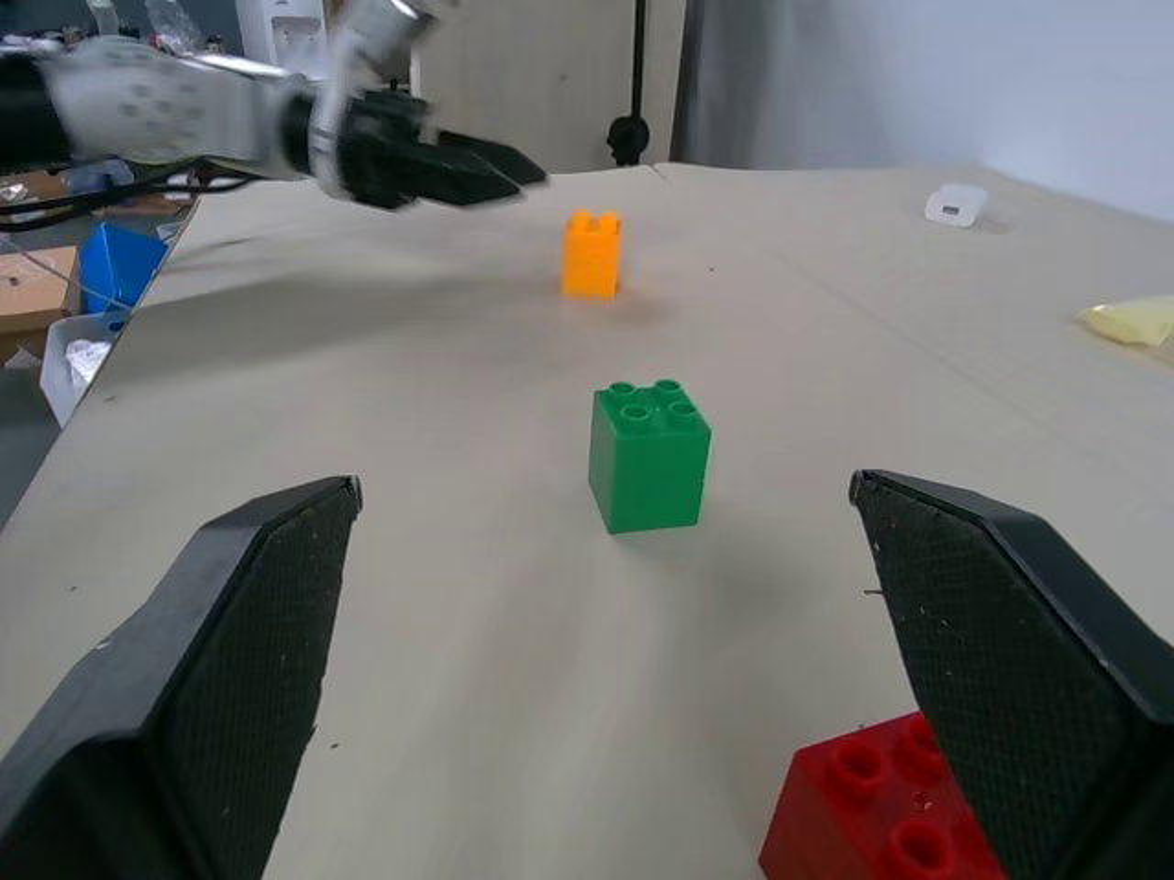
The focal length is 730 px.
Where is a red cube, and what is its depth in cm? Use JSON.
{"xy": [885, 811], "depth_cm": 12.1}
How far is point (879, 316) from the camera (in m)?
0.412
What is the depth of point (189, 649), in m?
0.061
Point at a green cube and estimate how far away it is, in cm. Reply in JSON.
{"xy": [646, 453], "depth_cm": 22.6}
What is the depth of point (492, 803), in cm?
15.8
